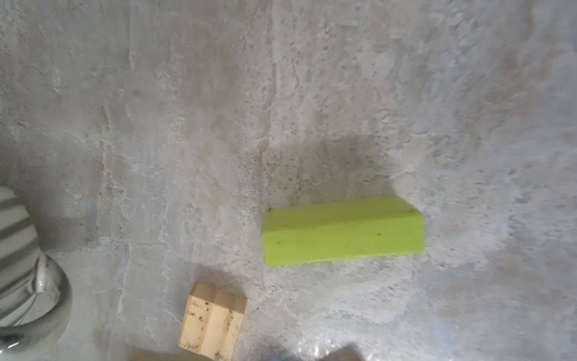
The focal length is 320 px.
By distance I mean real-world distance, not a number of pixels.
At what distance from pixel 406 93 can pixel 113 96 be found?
0.14 m

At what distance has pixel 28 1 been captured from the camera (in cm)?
13.8

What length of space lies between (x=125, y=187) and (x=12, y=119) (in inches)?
2.81

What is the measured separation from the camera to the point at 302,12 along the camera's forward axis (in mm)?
143

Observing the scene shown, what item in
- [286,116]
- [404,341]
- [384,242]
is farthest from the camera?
[404,341]

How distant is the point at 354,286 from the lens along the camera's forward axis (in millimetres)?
165

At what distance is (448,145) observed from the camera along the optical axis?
0.15 m

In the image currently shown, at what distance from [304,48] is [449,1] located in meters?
0.06

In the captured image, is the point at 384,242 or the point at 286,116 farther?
the point at 286,116

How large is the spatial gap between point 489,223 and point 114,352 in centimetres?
20.9

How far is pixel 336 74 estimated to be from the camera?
0.484 feet

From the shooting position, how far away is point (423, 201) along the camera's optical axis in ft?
0.52

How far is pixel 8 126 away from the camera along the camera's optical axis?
148 mm

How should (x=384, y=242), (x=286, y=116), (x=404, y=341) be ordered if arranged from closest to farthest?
(x=384, y=242), (x=286, y=116), (x=404, y=341)

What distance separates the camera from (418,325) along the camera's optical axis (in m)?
0.17

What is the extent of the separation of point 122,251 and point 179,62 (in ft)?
0.32

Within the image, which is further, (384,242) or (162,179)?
(162,179)

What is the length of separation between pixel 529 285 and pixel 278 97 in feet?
0.45

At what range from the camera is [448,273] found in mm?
164

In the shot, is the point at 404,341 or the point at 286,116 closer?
the point at 286,116

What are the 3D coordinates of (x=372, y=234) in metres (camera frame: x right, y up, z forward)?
(0.030, -0.020, 0.128)

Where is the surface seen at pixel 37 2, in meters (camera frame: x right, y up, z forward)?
(-0.123, 0.082, 0.138)

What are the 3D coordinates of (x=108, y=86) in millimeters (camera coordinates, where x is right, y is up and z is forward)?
(-91, 44, 146)
